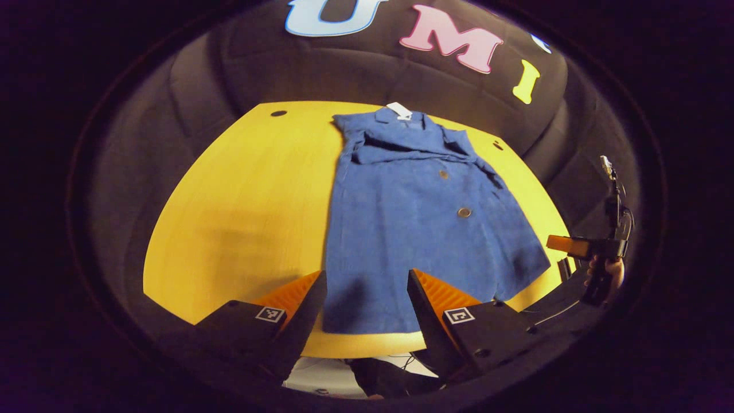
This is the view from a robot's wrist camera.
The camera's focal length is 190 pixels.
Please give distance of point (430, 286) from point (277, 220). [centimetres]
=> 22.7
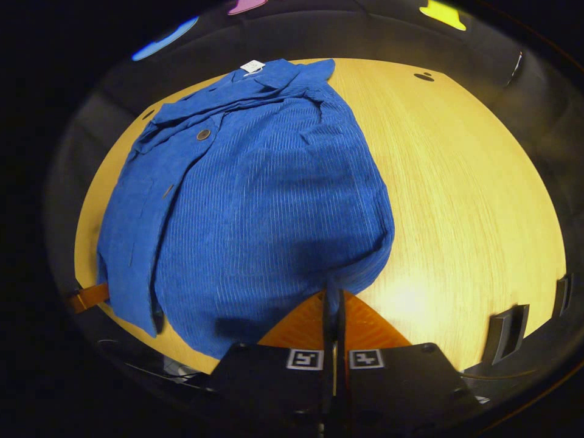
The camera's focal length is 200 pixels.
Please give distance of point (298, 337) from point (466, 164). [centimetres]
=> 26.9
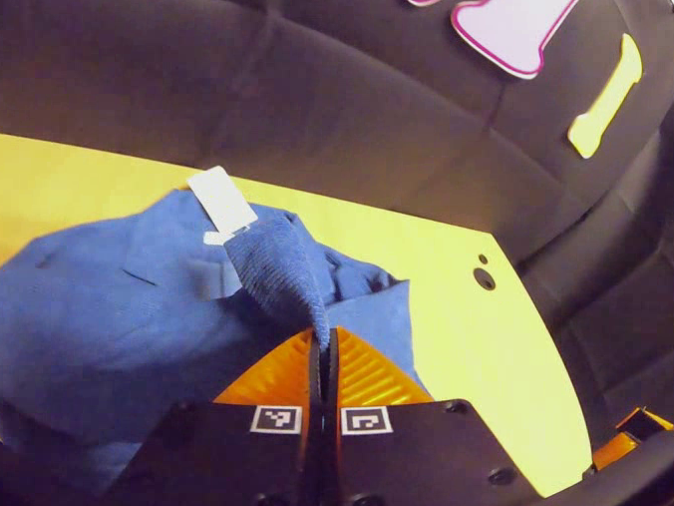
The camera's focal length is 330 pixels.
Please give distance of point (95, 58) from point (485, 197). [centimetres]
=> 61.5
